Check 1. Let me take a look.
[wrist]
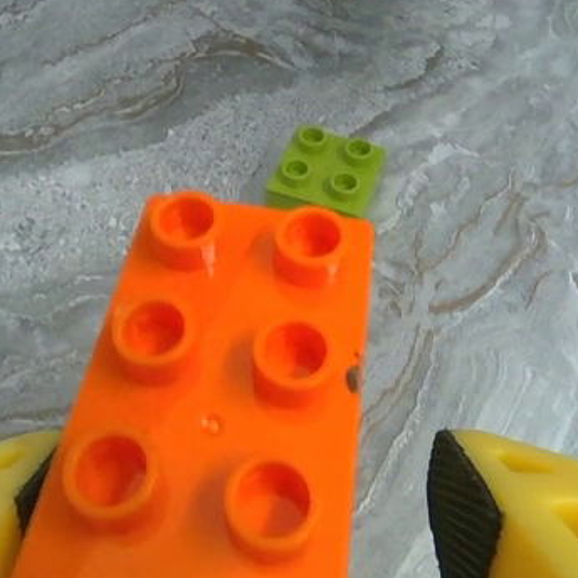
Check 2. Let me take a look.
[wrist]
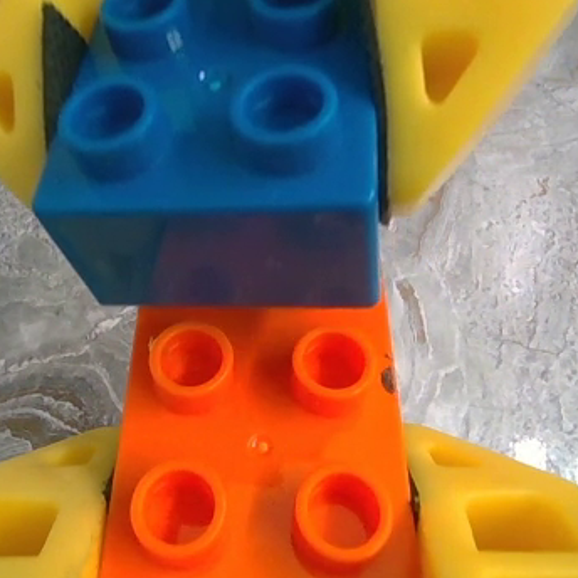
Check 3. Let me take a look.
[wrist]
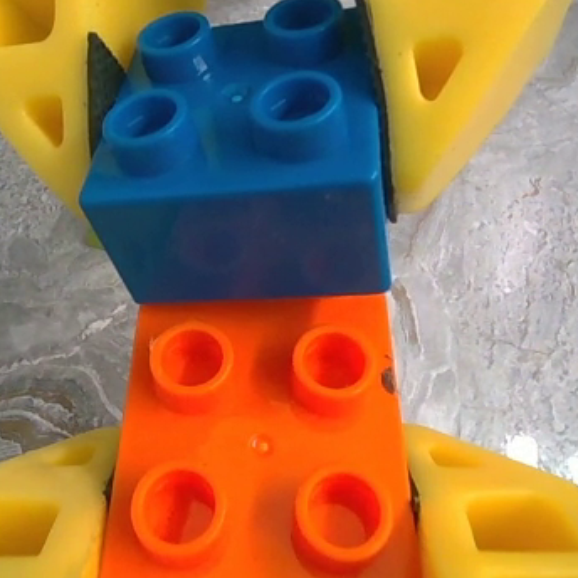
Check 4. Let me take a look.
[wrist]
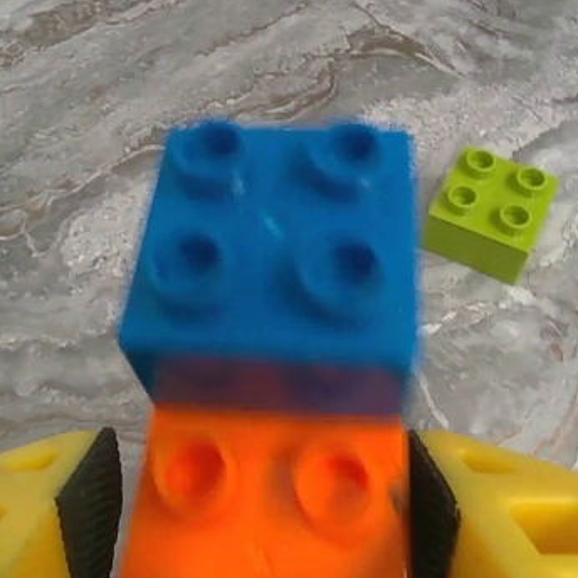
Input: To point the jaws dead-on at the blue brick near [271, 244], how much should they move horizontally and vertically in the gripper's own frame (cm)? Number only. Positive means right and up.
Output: 0.1, 3.7
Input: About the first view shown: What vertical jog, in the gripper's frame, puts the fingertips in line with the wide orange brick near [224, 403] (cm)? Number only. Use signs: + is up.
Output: 2.3
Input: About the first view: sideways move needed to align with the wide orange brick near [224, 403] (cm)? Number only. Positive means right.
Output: -0.4
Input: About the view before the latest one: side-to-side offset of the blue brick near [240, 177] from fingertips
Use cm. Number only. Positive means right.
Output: -0.2
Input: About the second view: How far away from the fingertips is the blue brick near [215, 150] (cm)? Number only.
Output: 5.3
